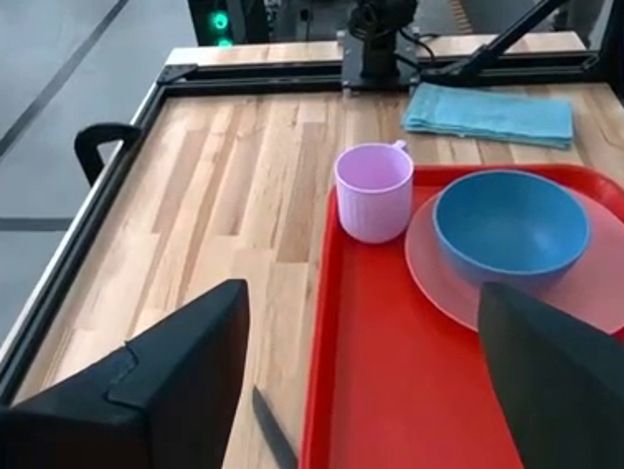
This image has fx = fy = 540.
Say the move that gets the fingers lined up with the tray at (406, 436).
6.2 cm right and 28.6 cm down

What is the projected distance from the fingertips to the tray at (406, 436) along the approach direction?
27.7 cm

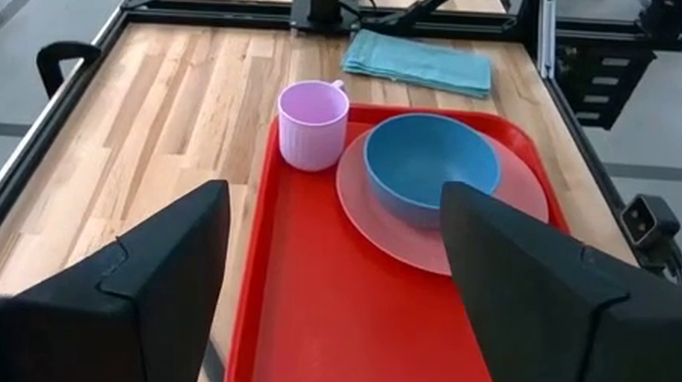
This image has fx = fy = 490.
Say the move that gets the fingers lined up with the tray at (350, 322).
4.1 cm right and 30.1 cm down

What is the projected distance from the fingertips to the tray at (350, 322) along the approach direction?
29.5 cm

